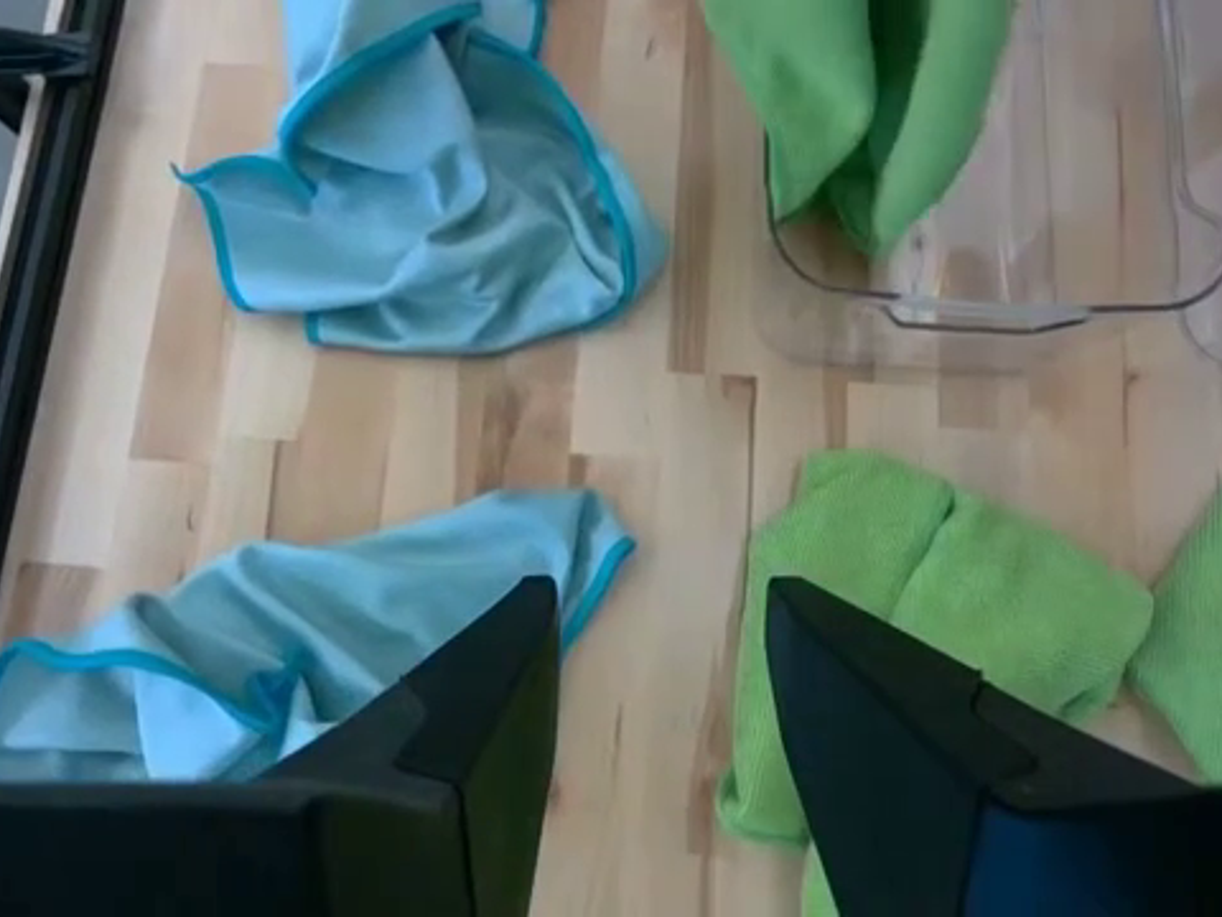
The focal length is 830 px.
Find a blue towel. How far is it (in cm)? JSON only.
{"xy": [434, 220], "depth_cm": 38.9}
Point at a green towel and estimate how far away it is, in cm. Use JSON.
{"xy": [864, 72], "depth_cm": 32.3}
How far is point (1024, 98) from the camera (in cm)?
42.8
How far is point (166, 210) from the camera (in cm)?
43.5
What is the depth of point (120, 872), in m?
0.035
